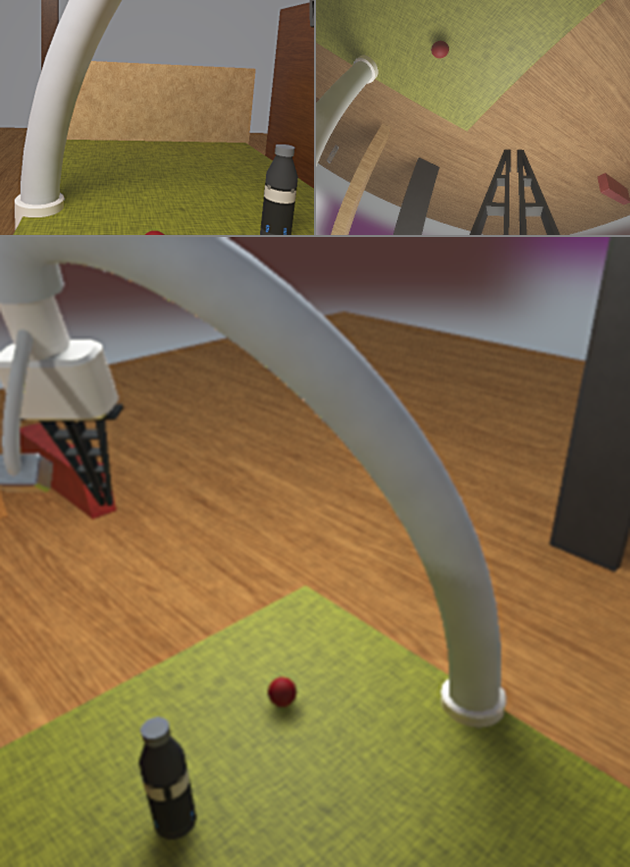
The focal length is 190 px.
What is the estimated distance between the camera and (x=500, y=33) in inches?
16.03

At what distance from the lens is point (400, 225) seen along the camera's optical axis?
5.544 ft

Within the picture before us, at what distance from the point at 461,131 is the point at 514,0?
1.53 meters

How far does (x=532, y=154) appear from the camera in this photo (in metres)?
1.87

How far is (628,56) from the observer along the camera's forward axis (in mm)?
973

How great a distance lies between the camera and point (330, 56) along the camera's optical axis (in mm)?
1471

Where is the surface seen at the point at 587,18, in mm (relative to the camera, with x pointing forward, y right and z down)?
(918, 645, -617)

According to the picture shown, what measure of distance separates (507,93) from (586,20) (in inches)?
30.28

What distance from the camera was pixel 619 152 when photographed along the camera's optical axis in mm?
1606

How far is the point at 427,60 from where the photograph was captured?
19.41 inches

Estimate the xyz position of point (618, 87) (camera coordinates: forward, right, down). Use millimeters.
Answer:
(1155, 1065, -249)

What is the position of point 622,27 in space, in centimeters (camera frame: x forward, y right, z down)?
(86.8, 89.2, -60.1)

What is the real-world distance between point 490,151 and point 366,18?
5.604ft

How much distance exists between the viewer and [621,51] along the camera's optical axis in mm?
972

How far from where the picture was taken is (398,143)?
2176mm
